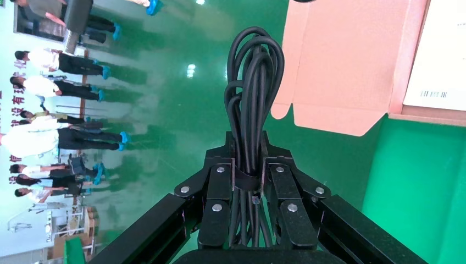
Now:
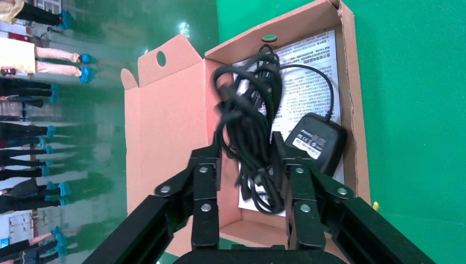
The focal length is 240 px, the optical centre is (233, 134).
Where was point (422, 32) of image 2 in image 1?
out of view
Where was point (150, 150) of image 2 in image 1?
[303, 52]
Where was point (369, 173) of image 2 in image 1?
out of view
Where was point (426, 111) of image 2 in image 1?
out of view
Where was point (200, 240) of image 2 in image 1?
on the gripper
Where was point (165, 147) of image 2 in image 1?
[325, 47]
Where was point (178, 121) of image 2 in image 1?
[351, 23]
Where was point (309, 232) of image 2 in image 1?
on the gripper
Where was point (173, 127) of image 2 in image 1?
[343, 29]
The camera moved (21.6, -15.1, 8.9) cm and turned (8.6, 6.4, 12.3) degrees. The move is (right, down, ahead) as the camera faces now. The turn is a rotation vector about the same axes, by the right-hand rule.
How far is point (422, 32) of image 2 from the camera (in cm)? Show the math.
In image 1: out of view, so can't triangulate
Estimated depth ≈ 19.9 cm
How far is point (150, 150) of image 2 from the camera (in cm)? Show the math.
In image 1: (303, 52)
Lens distortion: small
With the camera's turn undone = (303, 52) rotated by (-8.6, -6.4, -12.3) degrees = (259, 82)
Disparity in x = 259 − 150 = 109 px
Pixels from centre = 259 − 233 = 26 px
Depth = (focal length × move right − pixels from centre × move ahead) / disparity = (240 × 21.6 − 26 × 8.9) / 109 = (5184 − 231.4) / 109 = 4952.6 / 109 = 45.4 cm
